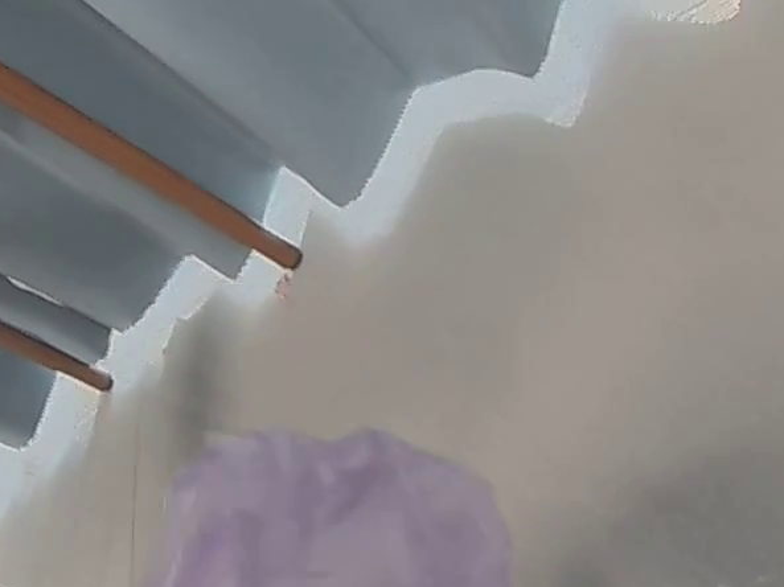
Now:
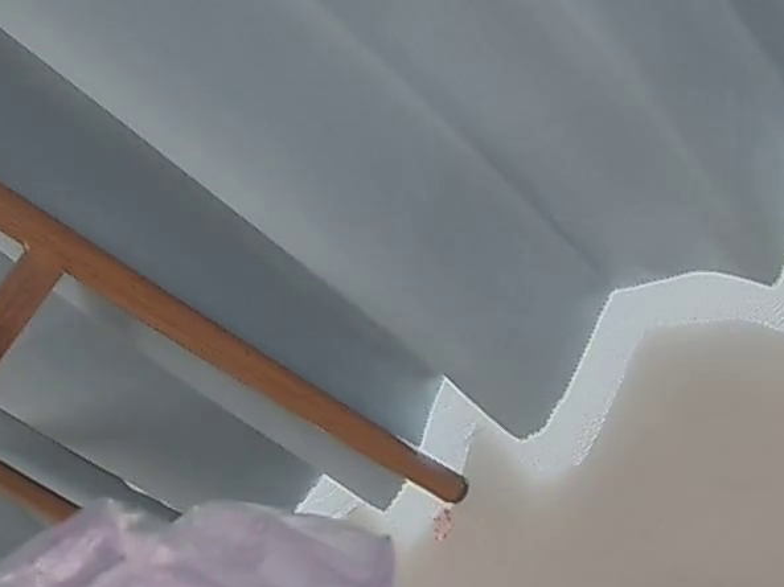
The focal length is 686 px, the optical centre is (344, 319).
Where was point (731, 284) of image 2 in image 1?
[505, 80]
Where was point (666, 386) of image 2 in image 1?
[457, 162]
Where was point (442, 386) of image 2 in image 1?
[281, 173]
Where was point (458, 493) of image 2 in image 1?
[294, 261]
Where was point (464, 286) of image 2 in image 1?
[292, 80]
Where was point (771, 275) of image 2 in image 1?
[533, 70]
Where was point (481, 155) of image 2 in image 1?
out of view
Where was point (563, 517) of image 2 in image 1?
[377, 267]
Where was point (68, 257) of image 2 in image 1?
out of view
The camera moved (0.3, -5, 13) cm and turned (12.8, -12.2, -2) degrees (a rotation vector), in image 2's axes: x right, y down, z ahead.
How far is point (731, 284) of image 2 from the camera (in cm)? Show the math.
In image 1: (505, 80)
Lens distortion: too large to triangulate
Depth by eye ~ 47.2 cm
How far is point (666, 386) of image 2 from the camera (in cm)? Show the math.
In image 1: (457, 162)
Lens distortion: too large to triangulate
Depth by eye ~ 47.4 cm
